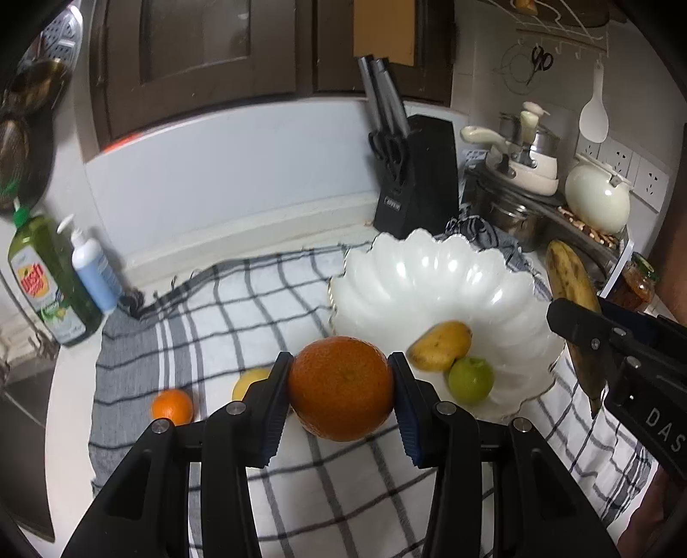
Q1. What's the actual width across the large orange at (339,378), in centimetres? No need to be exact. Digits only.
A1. 4

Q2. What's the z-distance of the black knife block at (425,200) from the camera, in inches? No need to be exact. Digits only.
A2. 17

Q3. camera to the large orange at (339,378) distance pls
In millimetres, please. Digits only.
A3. 93

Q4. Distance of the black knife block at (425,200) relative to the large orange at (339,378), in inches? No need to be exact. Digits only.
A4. 16

